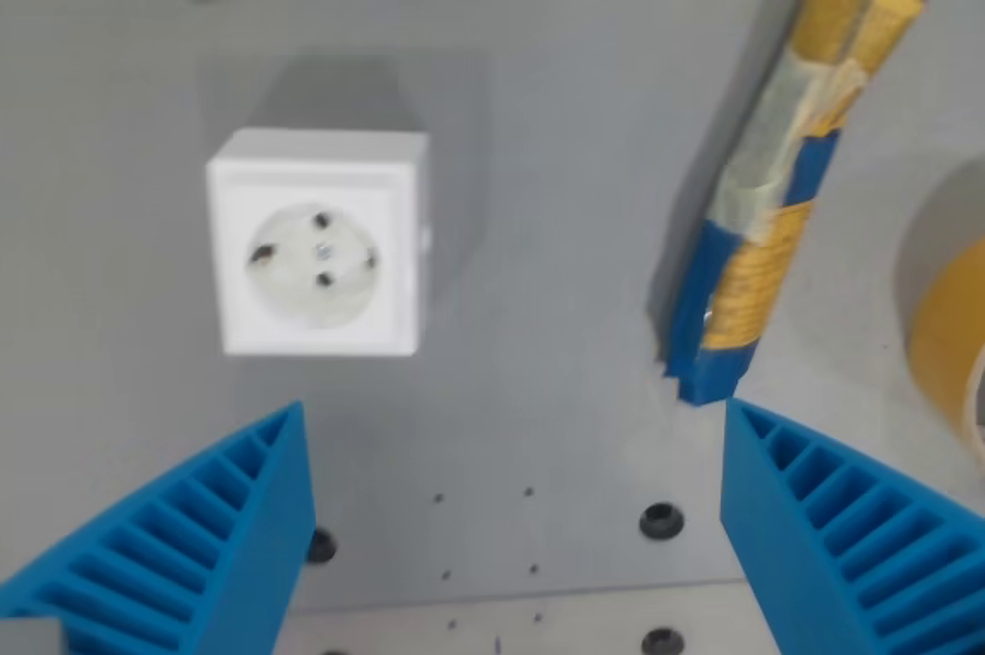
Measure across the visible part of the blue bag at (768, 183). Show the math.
True span ≈ 3.0 cm
Edges: (726, 163), (810, 204)
Span in pixels = √((810 - 726)² + (204 - 163)²) = 93 px
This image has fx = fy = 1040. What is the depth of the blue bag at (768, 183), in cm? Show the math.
Depth = focal length · true span / span in pixels = 1040 · 3.0 / 93 = 33.5 cm
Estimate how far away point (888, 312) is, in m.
0.380
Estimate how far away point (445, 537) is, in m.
0.419
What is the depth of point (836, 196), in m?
0.361
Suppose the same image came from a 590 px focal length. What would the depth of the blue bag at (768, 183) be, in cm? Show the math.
Depth = focal length · true span / span in pixels = 590 · 3.0 / 93 = 19.0 cm
